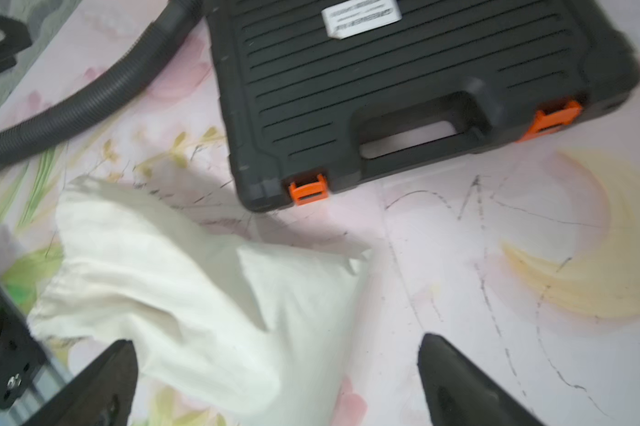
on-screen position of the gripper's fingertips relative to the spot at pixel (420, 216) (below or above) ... below
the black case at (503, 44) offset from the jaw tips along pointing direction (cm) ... 23.9
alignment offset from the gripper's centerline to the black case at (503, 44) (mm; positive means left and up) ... -205, 66
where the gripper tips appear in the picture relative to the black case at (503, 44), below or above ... below
